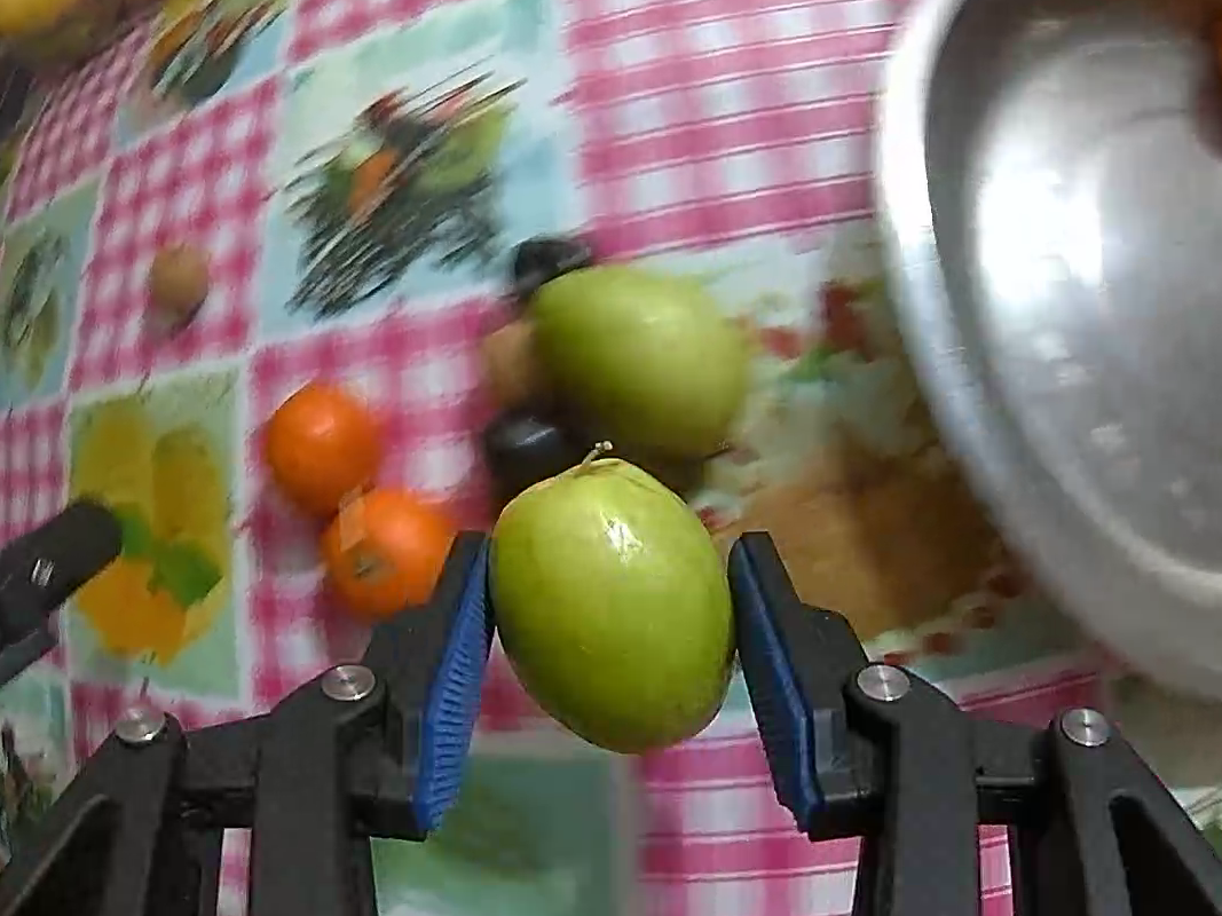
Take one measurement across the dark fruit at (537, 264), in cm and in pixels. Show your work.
Actual span ≈ 2.0 cm
Edges: (511, 281), (578, 239)
Span in the image = √((578 - 511)² + (281 - 239)²) = 79 px
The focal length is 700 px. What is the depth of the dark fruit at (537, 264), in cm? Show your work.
Depth = focal length · actual span / span in the image = 700 · 2.0 / 79 = 17.7 cm
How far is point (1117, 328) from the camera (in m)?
0.152
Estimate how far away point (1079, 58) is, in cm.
16.9
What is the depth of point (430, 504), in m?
0.173
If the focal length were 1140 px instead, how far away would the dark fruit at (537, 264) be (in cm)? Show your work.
Depth = focal length · actual span / span in the image = 1140 · 2.0 / 79 = 28.9 cm
